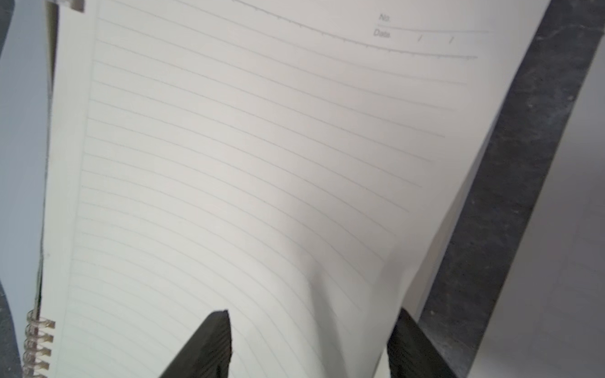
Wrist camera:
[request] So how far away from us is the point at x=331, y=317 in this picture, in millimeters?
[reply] around 131 millimeters
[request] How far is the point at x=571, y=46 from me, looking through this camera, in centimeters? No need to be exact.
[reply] around 10 centimeters
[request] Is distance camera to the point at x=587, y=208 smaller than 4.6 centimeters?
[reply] no
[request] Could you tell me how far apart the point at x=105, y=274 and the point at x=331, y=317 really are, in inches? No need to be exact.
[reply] around 5 inches
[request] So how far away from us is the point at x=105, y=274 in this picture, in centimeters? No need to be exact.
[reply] around 17 centimeters
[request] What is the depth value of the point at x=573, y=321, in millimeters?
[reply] around 104 millimeters
